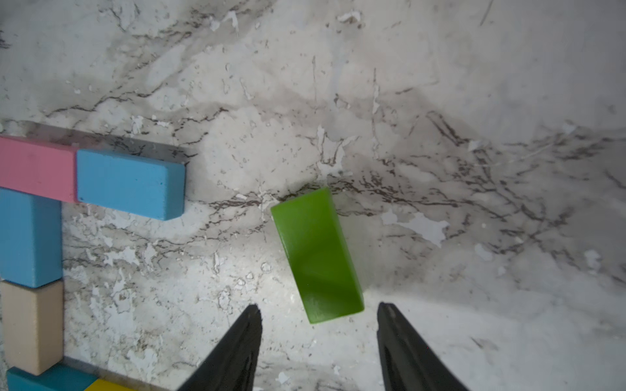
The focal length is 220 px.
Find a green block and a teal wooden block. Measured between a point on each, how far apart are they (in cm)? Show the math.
Green block: pixel (305, 217), depth: about 10.6 cm
Teal wooden block: pixel (62, 378), depth: about 15.4 cm
Offset in the image plane: about 20.4 cm
Depth offset = 15.4 - 10.6 = 4.8 cm
Total distance = sqrt(offset in the image plane^2 + depth offset^2) = sqrt(20.4^2 + 4.8^2) = 21.0 cm
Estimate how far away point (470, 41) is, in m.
0.100
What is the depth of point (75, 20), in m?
0.128
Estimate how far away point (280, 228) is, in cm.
10.8
